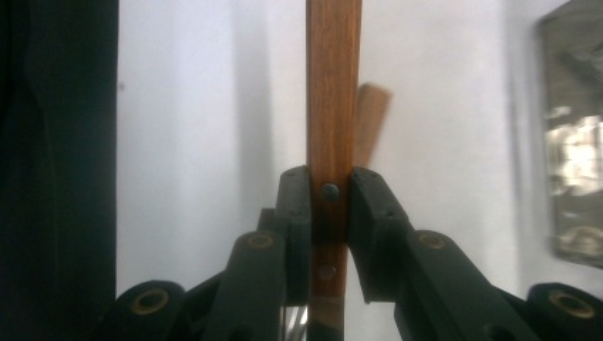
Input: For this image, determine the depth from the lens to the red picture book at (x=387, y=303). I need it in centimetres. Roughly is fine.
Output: I can't spot any red picture book.
